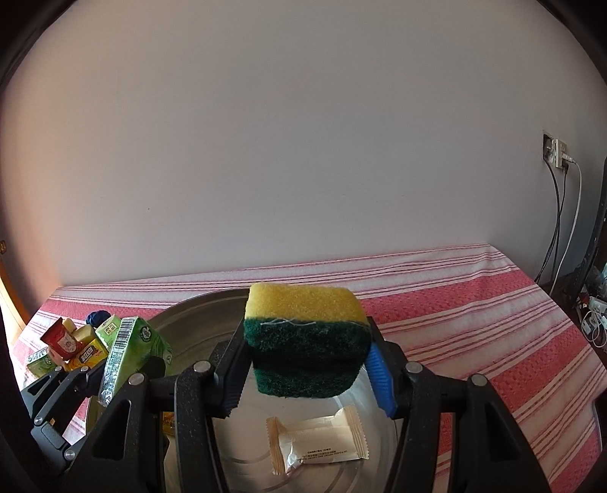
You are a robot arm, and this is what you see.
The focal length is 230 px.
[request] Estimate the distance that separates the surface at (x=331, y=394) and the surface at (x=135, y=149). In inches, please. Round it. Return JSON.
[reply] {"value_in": 17}
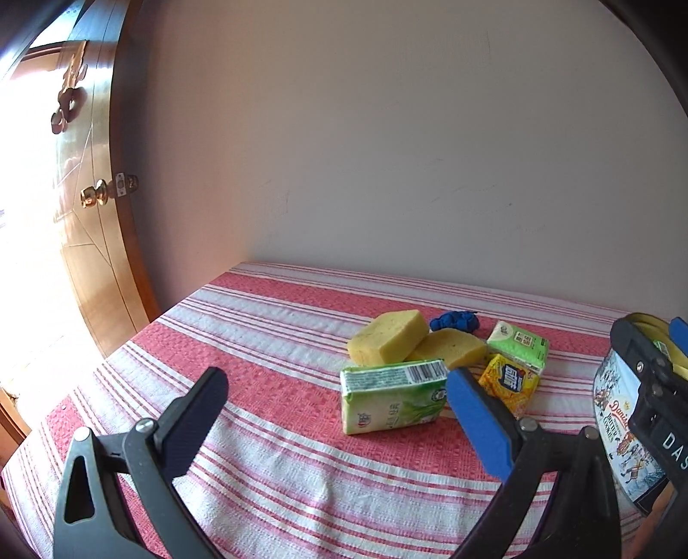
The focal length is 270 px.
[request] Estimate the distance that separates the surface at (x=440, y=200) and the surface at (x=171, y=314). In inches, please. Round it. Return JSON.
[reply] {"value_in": 16}
